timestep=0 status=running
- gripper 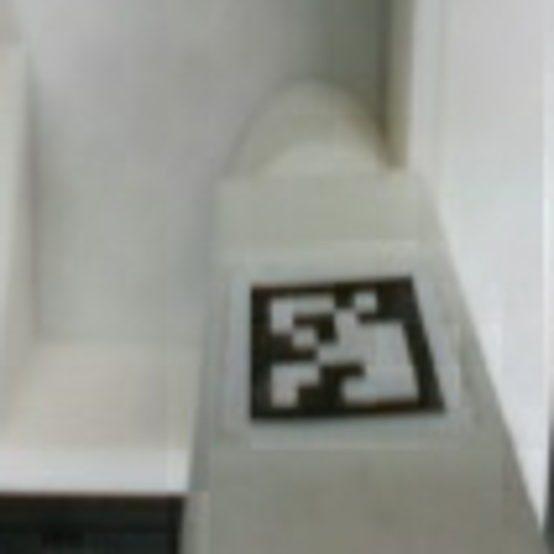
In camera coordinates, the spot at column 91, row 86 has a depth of 146 millimeters.
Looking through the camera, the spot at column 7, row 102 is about 135 millimeters away.
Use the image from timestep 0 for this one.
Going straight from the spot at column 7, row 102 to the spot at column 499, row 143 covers 78 millimeters.
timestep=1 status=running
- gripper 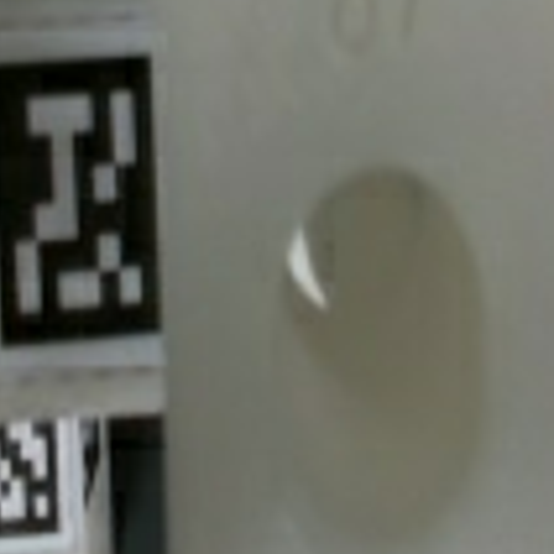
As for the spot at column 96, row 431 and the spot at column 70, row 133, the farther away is the spot at column 96, row 431.
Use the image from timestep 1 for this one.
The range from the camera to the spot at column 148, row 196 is 101 millimeters.
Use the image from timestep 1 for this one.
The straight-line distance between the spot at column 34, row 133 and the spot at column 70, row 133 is 4 millimeters.
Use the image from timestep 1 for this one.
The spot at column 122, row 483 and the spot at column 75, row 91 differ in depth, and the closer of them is the spot at column 75, row 91.
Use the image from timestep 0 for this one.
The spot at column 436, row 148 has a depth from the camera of 121 millimeters.
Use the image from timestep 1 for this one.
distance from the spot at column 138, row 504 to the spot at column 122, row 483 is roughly 5 millimeters
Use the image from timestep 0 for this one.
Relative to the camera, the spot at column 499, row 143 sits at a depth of 120 millimeters.
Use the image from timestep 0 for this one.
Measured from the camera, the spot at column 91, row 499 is 164 millimeters away.
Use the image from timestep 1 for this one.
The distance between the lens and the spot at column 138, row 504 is 212 millimeters.
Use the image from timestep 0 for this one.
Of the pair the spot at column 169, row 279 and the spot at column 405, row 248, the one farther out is the spot at column 169, row 279.
